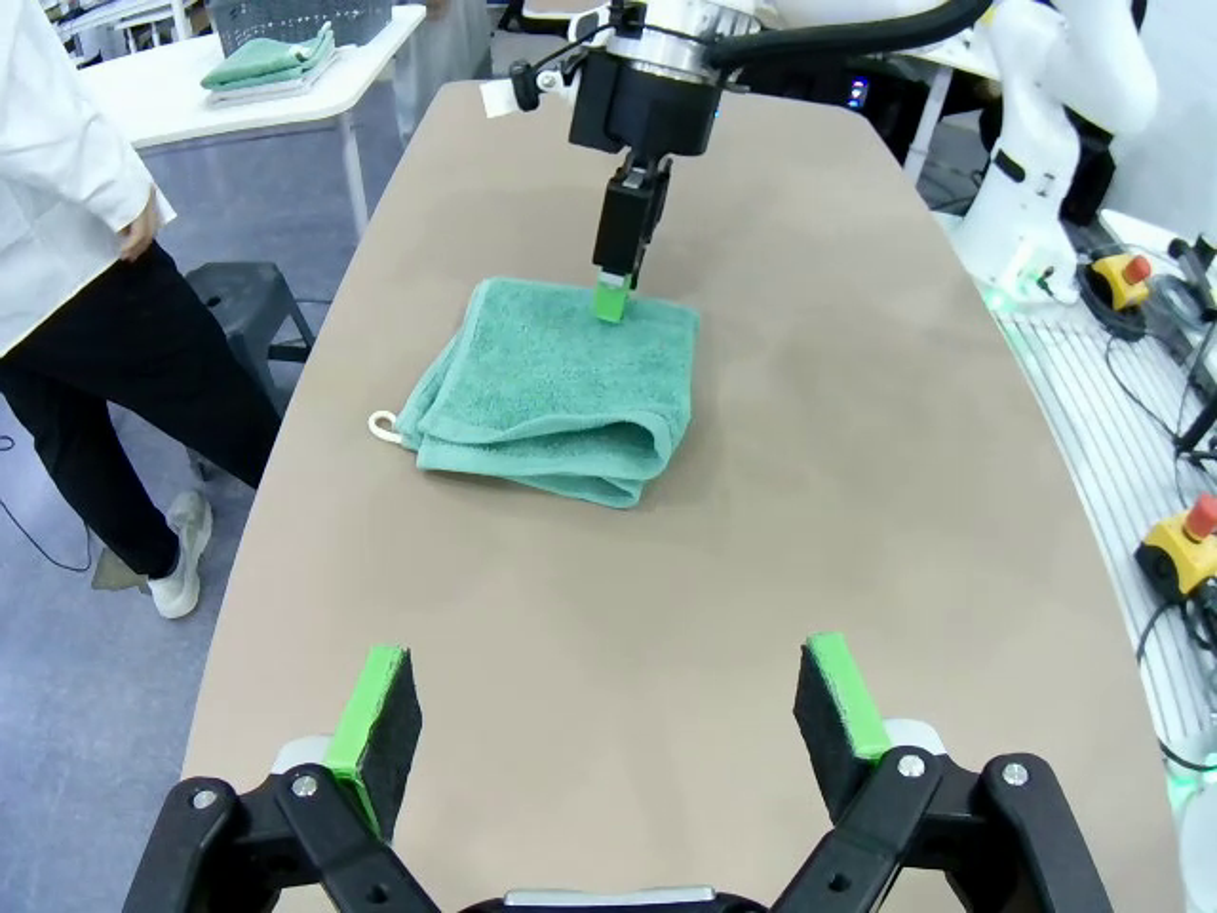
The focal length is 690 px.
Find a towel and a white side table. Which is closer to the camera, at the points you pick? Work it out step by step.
Towel: pixel (554, 371), depth: about 48.7 cm
White side table: pixel (213, 113), depth: about 82.3 cm
Depths: 48.7 < 82.3
Closer to the camera: towel
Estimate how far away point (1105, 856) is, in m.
0.285
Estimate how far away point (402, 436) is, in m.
0.448
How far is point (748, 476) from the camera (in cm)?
44.6
